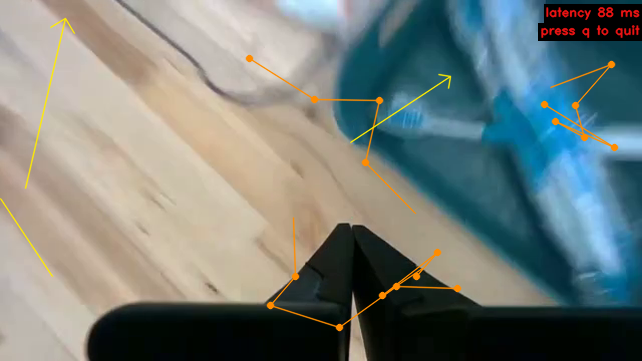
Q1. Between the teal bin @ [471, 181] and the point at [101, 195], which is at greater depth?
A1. point at [101, 195]

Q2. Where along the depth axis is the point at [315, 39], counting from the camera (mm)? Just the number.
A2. 232

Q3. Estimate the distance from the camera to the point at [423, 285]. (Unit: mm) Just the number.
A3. 65

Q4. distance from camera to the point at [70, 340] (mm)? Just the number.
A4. 292

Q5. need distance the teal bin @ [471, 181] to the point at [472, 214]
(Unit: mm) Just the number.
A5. 22

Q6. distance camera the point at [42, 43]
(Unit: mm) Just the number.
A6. 285

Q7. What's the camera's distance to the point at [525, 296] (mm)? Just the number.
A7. 214

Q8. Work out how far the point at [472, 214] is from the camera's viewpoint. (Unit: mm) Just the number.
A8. 215

